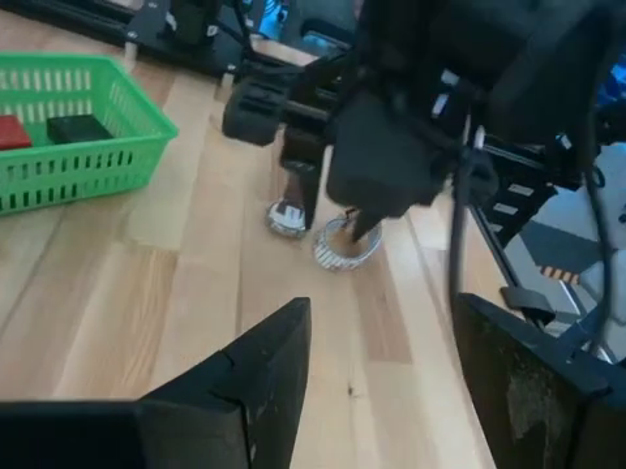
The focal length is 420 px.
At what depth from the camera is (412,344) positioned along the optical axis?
0.323 m

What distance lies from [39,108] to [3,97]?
0.080 ft

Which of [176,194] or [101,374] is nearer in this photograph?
[101,374]

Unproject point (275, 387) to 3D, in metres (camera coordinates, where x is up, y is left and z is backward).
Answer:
(-0.026, 0.006, -0.071)

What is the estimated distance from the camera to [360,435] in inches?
10.07

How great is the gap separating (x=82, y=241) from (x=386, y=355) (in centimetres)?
22.4

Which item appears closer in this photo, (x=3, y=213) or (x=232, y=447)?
(x=232, y=447)

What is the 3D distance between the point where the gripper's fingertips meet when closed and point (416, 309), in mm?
258

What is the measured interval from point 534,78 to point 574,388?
0.148 m

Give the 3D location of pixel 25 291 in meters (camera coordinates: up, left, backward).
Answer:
(-0.033, 0.165, -0.256)

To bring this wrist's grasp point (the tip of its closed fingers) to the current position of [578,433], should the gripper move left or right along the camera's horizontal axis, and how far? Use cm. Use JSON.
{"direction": "right", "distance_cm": 1.8}

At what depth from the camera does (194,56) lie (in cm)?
50.1

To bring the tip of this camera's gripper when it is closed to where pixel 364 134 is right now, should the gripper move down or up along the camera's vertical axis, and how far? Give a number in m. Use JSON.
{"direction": "up", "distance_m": 0.072}

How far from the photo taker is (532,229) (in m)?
2.277

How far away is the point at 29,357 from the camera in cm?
23.0

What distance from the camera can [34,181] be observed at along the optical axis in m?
0.276

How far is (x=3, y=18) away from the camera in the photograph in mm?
457

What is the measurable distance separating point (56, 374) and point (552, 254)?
2.410 meters

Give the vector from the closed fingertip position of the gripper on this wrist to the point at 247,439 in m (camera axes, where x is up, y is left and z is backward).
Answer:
(-0.008, 0.029, 0.050)

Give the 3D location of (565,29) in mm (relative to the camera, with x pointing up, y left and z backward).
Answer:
(80, -98, -155)

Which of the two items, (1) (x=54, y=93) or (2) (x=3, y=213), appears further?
(1) (x=54, y=93)

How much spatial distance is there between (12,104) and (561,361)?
0.392 m

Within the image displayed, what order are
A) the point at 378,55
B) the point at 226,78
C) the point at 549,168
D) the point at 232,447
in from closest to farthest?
1. the point at 232,447
2. the point at 378,55
3. the point at 226,78
4. the point at 549,168

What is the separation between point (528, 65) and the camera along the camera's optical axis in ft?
0.532

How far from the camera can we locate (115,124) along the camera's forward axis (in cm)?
36.6

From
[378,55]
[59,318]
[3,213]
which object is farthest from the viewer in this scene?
[3,213]
